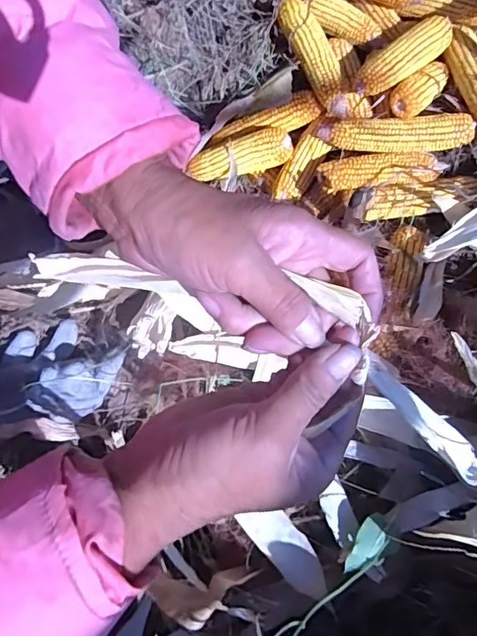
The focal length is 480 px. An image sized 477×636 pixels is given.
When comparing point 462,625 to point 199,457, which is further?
point 462,625

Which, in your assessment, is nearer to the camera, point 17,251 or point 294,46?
point 294,46

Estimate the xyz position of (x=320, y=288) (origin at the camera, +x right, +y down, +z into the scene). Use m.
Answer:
(0.040, -0.015, 0.226)

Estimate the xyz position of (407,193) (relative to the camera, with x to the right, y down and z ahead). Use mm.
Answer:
(243, -180, 645)

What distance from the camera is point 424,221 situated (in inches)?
26.76

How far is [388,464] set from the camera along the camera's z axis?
24.34 inches

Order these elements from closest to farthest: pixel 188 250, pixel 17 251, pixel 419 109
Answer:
pixel 188 250 → pixel 419 109 → pixel 17 251

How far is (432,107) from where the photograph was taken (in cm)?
64.7

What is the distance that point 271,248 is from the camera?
0.213 meters

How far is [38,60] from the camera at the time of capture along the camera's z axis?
0.681ft

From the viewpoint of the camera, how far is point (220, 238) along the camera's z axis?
197 mm

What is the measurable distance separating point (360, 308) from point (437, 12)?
65.0cm

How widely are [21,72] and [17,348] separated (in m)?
0.512

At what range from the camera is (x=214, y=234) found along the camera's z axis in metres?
0.197

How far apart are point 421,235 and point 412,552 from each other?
41.0 cm

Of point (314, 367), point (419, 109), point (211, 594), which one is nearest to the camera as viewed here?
point (314, 367)

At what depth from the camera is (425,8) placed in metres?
0.631

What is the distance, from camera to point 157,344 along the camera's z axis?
58.7cm

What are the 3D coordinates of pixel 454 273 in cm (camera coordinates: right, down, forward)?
(34.5, -7.3, 72.4)

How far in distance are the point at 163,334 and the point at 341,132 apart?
0.367 meters

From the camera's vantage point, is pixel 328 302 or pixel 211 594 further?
pixel 211 594

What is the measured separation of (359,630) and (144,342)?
436mm

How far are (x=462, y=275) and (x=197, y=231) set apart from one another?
0.635 metres
